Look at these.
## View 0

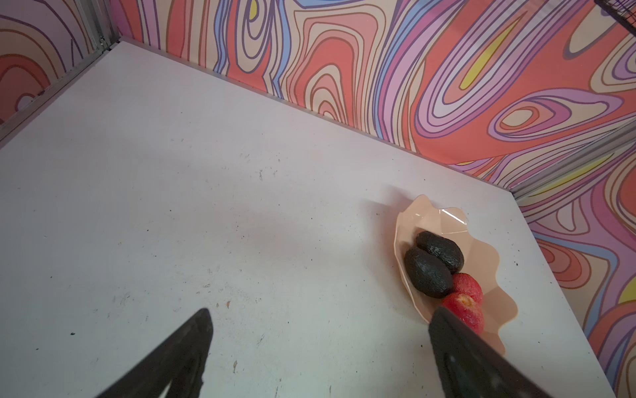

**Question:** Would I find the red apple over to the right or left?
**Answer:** right

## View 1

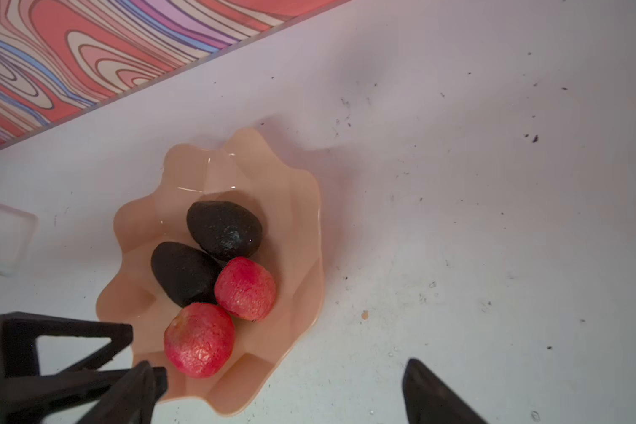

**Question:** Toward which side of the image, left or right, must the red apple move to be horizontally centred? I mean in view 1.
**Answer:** right

